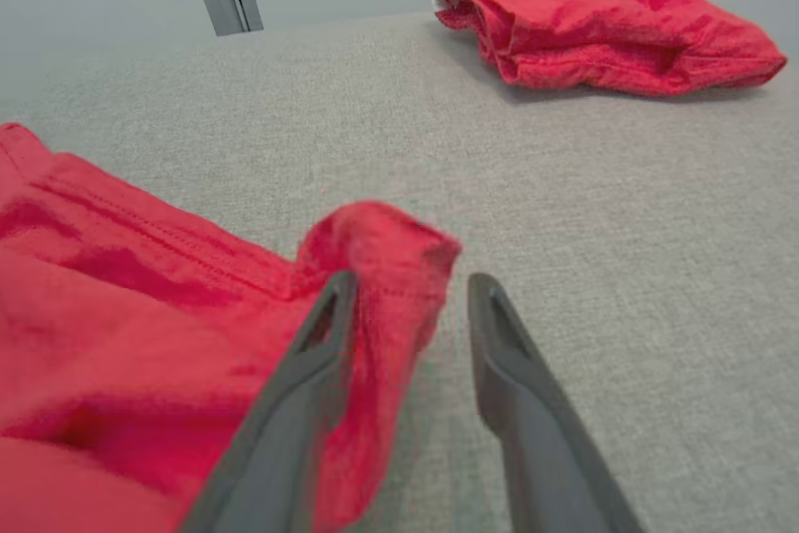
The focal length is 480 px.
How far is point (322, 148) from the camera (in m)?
0.232
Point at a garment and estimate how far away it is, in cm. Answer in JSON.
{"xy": [575, 13], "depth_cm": 23.9}
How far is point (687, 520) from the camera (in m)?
0.117
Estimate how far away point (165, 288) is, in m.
0.168
